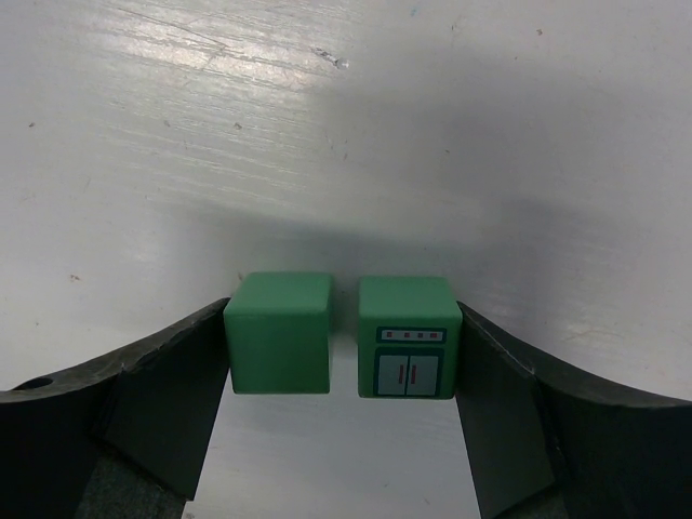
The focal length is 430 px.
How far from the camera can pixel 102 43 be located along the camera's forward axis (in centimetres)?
12.3

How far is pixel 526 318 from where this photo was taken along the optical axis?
15.3cm

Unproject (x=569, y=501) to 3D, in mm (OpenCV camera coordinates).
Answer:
(34, 40, 68)

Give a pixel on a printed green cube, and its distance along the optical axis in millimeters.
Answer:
[410, 337], 122 millimeters

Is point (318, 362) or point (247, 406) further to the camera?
point (247, 406)

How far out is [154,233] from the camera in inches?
5.59

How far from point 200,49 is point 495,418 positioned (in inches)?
5.04

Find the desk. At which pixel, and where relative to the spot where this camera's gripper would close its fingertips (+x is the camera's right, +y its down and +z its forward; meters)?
(346, 118), offset (0.003, -0.061, -0.019)

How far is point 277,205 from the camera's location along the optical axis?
0.456 ft

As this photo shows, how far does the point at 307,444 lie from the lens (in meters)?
0.171

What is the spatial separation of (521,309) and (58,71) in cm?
16.8

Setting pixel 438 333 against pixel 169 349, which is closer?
pixel 169 349

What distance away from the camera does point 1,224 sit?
0.141 m

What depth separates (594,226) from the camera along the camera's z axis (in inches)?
5.57

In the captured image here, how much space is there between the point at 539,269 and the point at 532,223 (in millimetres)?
17

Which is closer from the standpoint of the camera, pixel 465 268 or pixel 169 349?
pixel 169 349

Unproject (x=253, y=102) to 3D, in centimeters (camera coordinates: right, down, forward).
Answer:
(-3.1, -4.7, 12.9)

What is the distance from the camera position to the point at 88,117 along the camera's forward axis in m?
0.130

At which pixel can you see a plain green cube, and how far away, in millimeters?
[280, 330], 121 millimeters

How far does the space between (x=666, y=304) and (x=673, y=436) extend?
13.1cm
